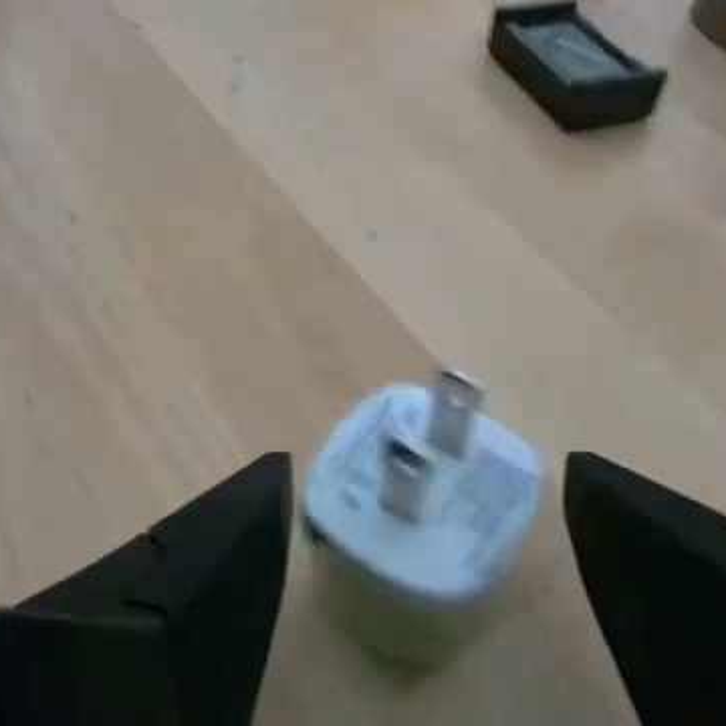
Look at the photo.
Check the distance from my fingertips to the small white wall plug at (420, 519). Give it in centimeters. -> About 2.3 centimeters
